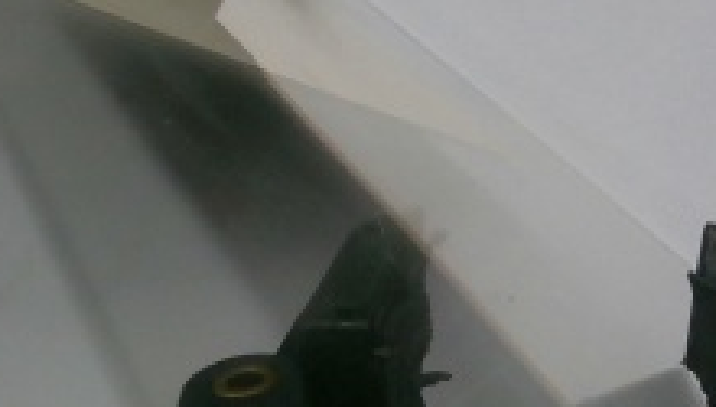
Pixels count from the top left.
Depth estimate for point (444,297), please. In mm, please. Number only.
186
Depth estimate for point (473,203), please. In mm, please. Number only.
211
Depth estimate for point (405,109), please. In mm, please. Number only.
248
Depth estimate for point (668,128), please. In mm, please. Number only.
235
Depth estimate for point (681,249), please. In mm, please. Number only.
193
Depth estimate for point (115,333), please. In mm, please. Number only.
185
